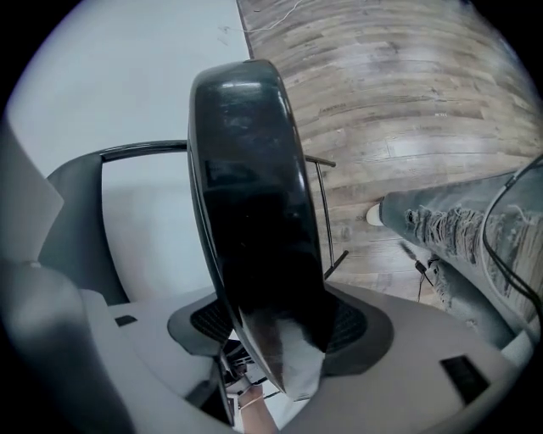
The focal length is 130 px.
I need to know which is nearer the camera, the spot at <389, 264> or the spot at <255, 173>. spot at <255, 173>
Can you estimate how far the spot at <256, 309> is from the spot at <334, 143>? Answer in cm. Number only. 70
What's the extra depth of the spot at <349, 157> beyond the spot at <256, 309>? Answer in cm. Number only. 46
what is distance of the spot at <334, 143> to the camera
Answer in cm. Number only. 54
